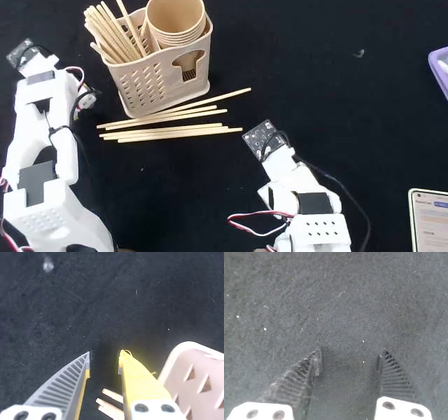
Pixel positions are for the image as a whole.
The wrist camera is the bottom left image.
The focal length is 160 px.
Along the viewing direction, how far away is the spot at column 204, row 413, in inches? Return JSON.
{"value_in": 4.1}
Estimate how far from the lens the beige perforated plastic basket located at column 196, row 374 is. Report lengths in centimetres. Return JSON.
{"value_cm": 12.4}
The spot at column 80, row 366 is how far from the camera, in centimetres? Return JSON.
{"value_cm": 10.8}
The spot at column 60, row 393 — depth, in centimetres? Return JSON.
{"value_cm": 8.4}
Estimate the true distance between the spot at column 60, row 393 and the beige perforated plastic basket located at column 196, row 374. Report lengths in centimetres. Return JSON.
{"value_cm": 10.2}
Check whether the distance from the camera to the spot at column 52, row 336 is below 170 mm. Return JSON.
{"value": true}
